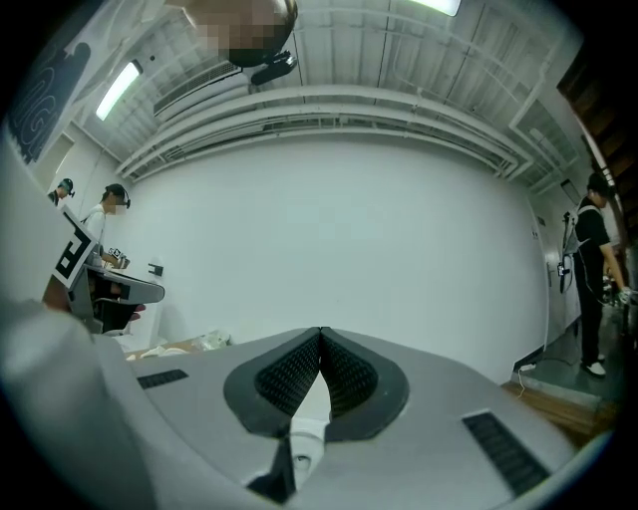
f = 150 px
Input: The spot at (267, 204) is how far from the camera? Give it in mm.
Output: The camera is 1119 mm from the spot at (267, 204).
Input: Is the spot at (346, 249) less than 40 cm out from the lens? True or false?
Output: False
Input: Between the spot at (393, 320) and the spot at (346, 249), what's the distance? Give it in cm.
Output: I'd say 54.7 cm.
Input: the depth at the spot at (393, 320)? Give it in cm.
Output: Roughly 85.0 cm from the viewpoint.
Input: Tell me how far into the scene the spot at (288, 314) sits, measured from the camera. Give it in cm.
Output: 91.2 cm from the camera.
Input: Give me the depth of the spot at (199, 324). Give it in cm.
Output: The depth is 92.7 cm.
